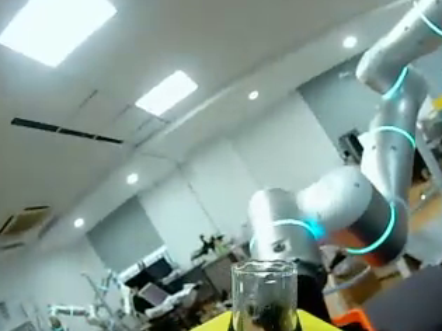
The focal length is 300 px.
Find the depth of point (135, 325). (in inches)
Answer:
101.8 in.
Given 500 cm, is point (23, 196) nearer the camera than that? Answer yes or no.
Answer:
Yes.
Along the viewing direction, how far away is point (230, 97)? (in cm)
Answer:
408.7 cm.
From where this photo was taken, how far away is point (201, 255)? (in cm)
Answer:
441.3 cm.
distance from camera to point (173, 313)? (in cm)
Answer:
207.9 cm.
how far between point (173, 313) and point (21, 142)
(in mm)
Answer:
1982 mm.
